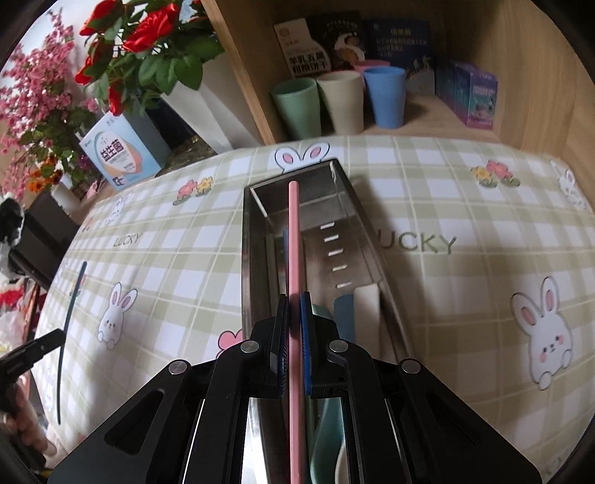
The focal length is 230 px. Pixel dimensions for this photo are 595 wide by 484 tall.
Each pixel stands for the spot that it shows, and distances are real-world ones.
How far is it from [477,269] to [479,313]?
0.129 ft

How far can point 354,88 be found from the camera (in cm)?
27.8

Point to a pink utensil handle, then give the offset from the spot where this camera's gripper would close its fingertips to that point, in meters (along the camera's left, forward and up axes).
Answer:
(294, 238), offset (0.001, 0.022, 0.042)

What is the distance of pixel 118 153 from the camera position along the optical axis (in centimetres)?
46.6

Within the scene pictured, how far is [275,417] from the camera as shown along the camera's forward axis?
108 mm

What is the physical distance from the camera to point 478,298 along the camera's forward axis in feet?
0.440

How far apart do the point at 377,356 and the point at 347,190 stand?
126 mm

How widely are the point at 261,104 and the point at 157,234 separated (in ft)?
0.787

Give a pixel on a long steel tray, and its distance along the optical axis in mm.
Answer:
(253,238), 187 mm

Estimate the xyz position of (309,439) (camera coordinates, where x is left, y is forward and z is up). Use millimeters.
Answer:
(-10, 99, -112)

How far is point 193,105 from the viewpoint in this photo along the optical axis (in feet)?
0.922

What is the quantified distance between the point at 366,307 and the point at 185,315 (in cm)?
16.7

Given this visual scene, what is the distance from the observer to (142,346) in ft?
0.628

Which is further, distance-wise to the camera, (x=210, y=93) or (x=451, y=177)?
(x=210, y=93)

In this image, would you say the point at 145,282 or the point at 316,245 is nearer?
the point at 316,245

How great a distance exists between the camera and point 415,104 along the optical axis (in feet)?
1.247

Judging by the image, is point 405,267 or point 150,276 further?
point 150,276

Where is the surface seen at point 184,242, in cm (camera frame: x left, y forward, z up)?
(13.8, 26.6, 0.6)

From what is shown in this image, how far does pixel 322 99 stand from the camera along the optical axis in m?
0.311
